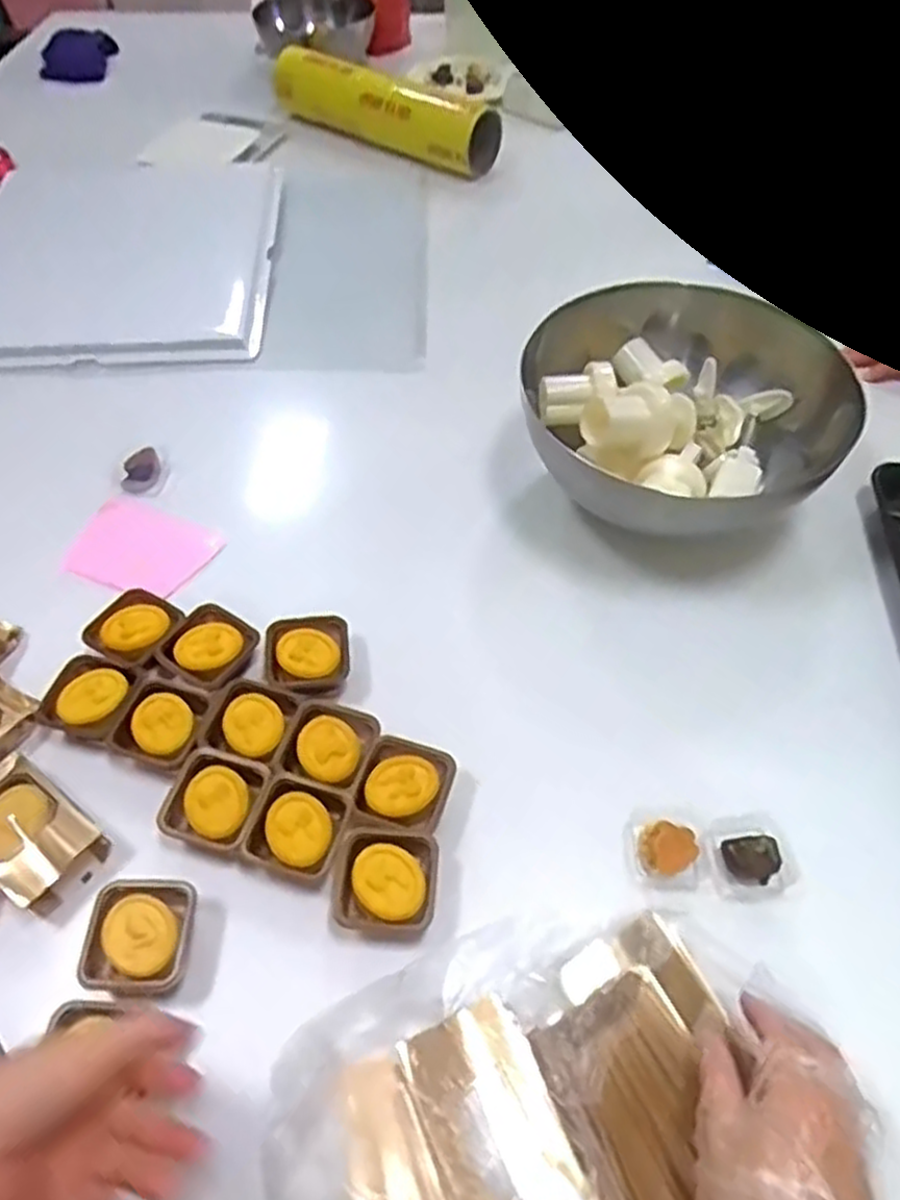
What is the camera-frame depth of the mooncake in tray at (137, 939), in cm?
49.4
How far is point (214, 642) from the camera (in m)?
0.604
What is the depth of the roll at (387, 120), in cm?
107.2
